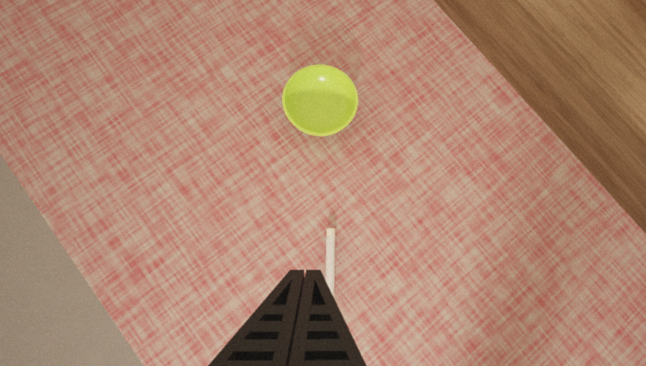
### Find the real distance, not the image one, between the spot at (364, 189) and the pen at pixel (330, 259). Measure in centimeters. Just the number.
9.1

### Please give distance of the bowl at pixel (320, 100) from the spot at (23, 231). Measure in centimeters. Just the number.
114.6

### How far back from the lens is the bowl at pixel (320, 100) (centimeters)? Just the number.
40.2

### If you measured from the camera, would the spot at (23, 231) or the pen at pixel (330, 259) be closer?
pen at pixel (330, 259)

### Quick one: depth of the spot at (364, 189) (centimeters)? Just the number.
38.4

